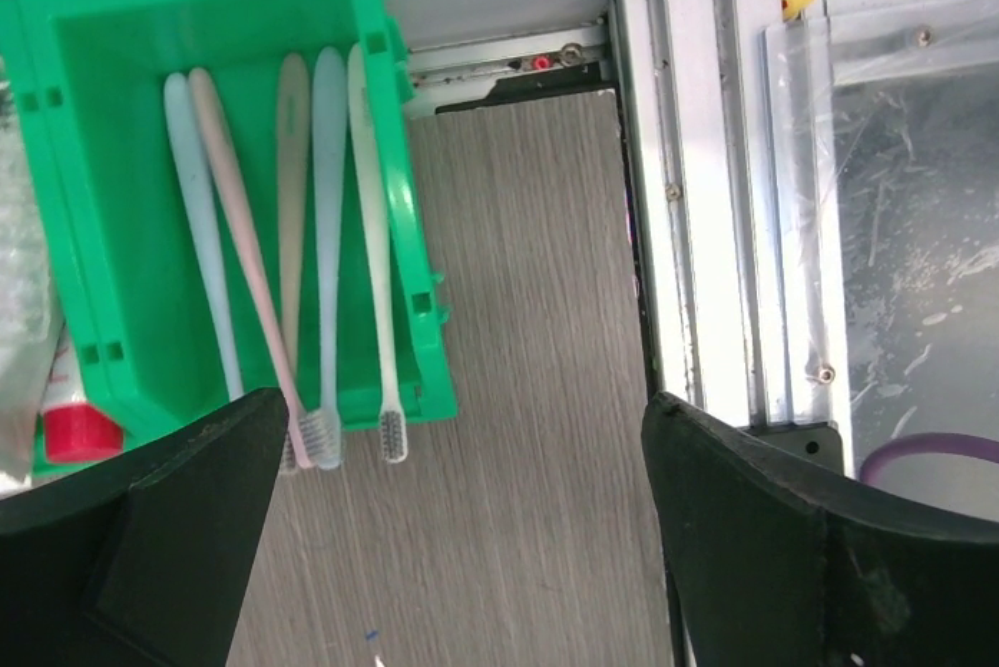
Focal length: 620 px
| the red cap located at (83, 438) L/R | left |
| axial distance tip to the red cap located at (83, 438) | 40 mm |
